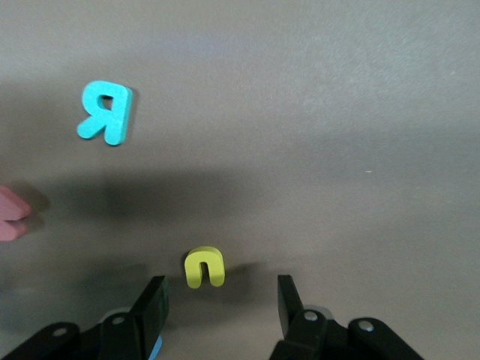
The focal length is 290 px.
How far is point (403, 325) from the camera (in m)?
0.190
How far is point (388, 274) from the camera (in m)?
0.184
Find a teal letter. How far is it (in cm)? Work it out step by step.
Location: (112, 120)
Opposite edges: (101, 131), (110, 83)
Span in pixels = √((110 - 101)² + (131 - 83)²) = 49 px
True span ≈ 2.8 cm
Depth = focal length × true span / span in pixels = 290 × 2.8 / 49 = 16.6 cm
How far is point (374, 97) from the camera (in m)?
0.166
